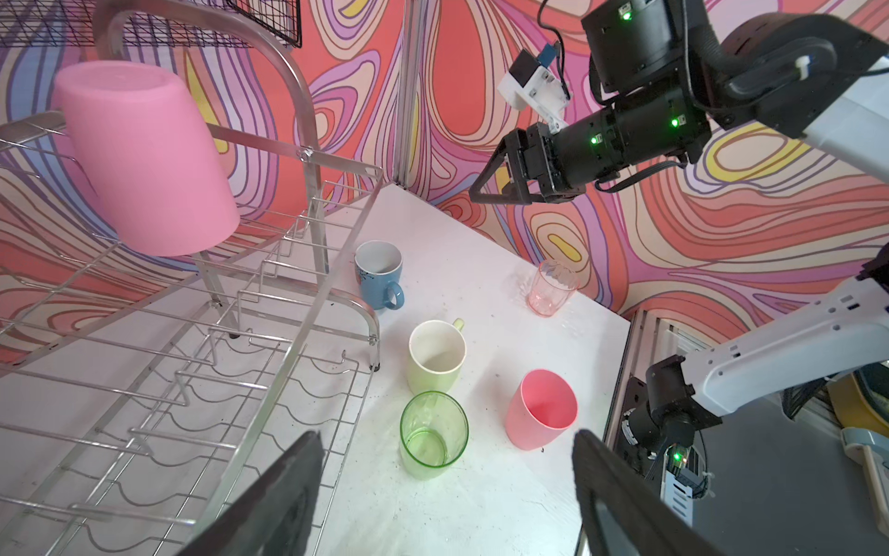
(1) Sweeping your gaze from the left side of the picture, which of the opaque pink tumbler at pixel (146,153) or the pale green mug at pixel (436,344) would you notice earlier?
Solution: the opaque pink tumbler
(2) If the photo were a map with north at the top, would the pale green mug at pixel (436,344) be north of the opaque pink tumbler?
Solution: no
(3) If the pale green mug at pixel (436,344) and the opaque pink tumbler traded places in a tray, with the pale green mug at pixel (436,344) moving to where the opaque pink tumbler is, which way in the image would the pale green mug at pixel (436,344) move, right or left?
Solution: left
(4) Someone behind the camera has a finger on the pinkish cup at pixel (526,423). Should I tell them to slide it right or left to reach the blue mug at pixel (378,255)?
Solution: left
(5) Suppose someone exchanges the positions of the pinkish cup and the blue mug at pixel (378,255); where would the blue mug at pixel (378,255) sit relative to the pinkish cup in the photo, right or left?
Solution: right
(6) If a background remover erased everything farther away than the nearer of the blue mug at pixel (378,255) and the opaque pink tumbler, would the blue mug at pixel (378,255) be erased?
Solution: yes
